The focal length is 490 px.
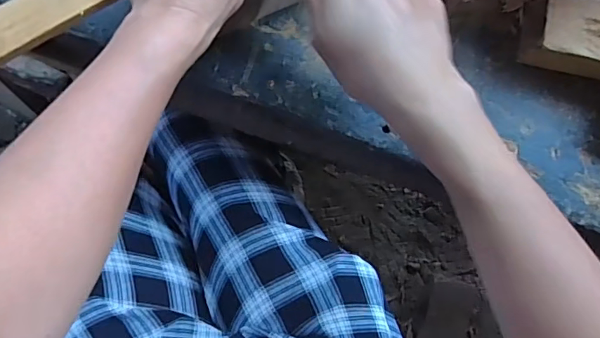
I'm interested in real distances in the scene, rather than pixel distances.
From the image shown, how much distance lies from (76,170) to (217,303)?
0.310m

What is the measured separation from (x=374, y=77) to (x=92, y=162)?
0.161m

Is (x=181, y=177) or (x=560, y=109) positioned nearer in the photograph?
(x=560, y=109)

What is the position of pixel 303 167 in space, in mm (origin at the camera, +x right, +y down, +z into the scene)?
(7, -2, 1020)

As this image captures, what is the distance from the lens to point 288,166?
1003 mm

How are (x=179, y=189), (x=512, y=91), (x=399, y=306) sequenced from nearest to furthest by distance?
(x=512, y=91)
(x=179, y=189)
(x=399, y=306)

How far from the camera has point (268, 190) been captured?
0.511 m

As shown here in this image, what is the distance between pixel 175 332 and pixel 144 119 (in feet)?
0.895

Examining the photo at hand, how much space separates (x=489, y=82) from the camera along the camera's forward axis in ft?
1.384

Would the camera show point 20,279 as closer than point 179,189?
Yes

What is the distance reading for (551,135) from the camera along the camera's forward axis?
0.426m

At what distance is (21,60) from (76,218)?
266 mm

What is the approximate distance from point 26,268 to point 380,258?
0.897 m

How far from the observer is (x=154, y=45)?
27.3 centimetres

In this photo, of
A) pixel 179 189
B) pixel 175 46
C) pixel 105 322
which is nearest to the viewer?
pixel 175 46

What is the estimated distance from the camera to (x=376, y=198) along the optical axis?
1048mm

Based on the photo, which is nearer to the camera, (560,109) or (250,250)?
(560,109)

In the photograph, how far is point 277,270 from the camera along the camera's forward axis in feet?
1.575

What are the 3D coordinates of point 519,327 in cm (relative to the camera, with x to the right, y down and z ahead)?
(12.9, 9.3, 28.2)

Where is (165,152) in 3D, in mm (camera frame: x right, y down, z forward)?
(-146, -18, 535)

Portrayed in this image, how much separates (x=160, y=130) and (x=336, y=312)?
10.74 inches

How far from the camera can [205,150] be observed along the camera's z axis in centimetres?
52.0

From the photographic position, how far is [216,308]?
1.658 ft
